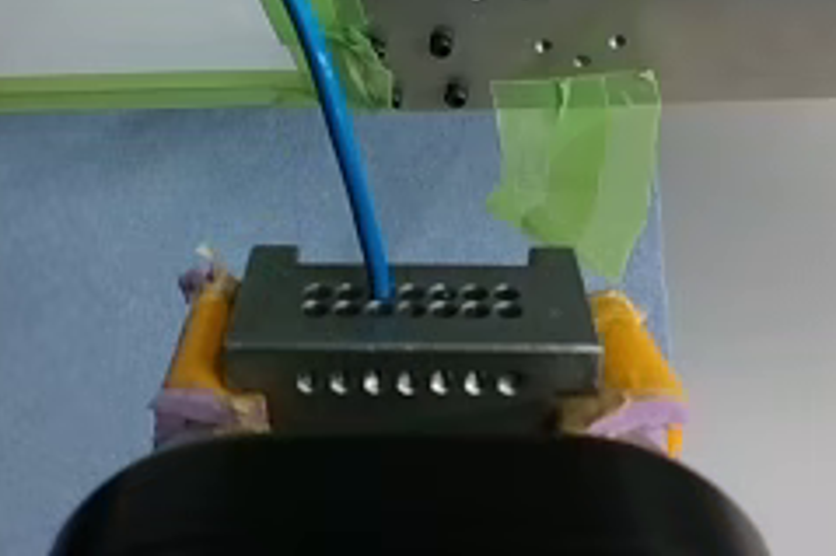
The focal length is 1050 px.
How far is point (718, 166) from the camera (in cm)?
63.6
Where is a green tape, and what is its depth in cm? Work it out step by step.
Location: (578, 124)
Edges: (502, 172), (653, 177)
Size in pixels = √((653 − 502)² + (177 − 172)²) = 151 px
True size ≈ 6.9 cm
Distance from the camera = focal length × true size / size in pixels = 1050 × 6.9 / 151 = 48.0 cm
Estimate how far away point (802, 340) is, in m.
0.70
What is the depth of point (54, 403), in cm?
69.7
